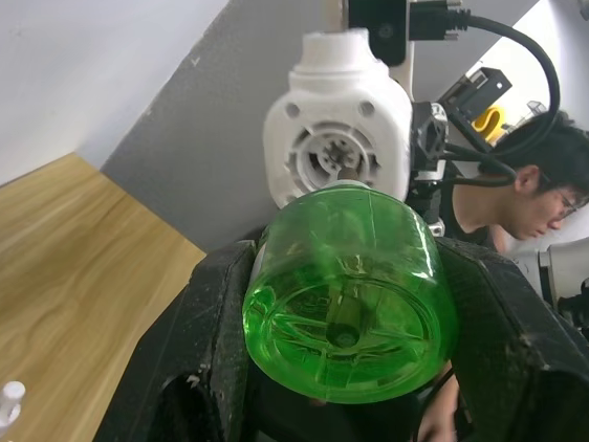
In this photo, of the spot at [140, 350] and the spot at [16, 315], the one closer to the camera is the spot at [140, 350].
Seen from the camera, the spot at [109, 32] lies at a depth of 37.2 cm.
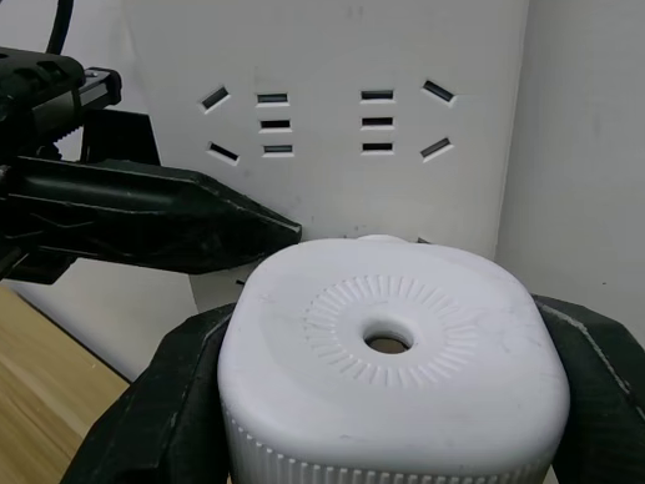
In this photo, of the spot at [187, 379] and the spot at [451, 49], the one closer to the camera is the spot at [187, 379].
Seen from the camera, the spot at [609, 61] lies at a depth of 11.9 cm.
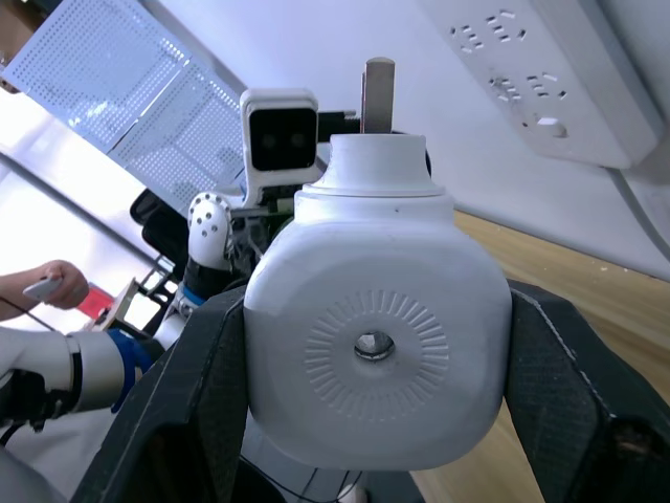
In this photo, of the spot at [646, 134] and the spot at [372, 155], the one closer to the camera is the spot at [372, 155].
Seen from the camera, the spot at [494, 230] lies at a depth of 54.0 cm.
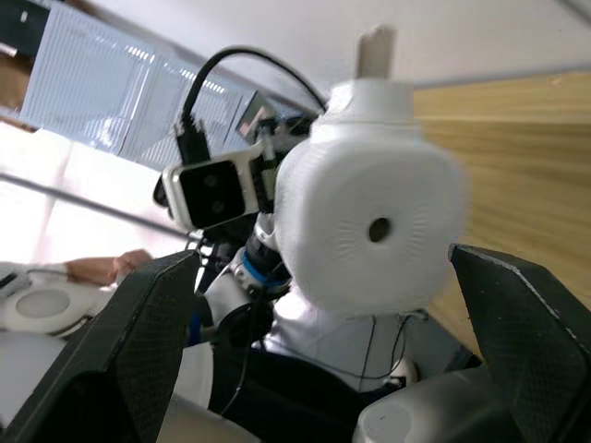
In this photo, of the spot at [298, 213] and the spot at [407, 421], the one closer to the camera is the spot at [298, 213].
Seen from the camera, the spot at [563, 399] lies at a depth of 6.2 cm.
